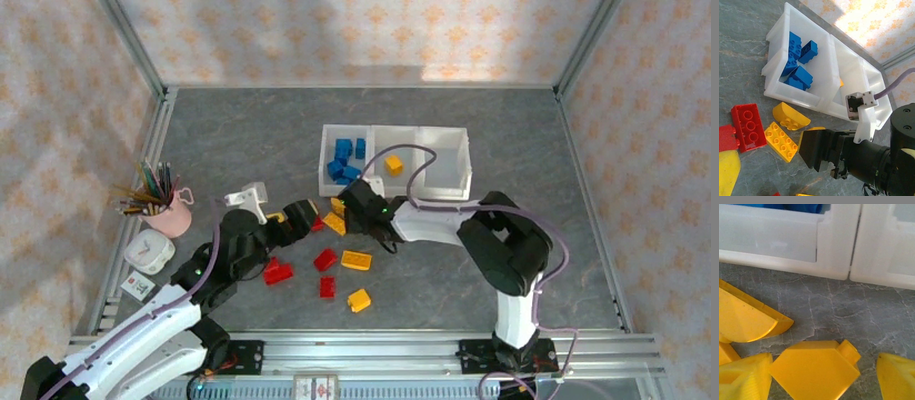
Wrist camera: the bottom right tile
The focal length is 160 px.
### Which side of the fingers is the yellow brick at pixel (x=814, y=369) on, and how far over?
0.5 cm to the left.

